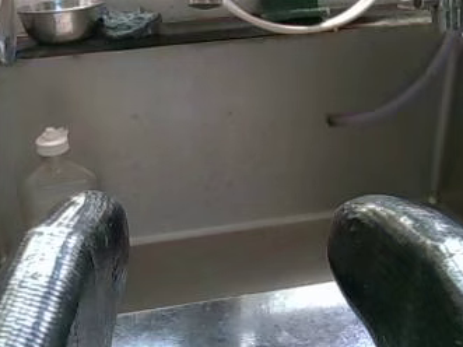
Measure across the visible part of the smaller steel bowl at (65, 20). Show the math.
Actual size ≈ 7.1 cm
Opposite edges: (21, 20), (97, 20)
Apparent size = 97 − 21 = 76 px
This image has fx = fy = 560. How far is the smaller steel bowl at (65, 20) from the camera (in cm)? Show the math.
Distance from the camera = focal length × actual size ÷ apparent size = 560 × 7.1 ÷ 76 = 52.3 cm
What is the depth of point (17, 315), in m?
0.06
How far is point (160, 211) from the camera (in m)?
0.63
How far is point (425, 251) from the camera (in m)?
0.07
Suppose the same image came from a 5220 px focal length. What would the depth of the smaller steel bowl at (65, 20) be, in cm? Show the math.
Distance from the camera = focal length × actual size ÷ apparent size = 5220 × 7.1 ÷ 76 = 487.7 cm
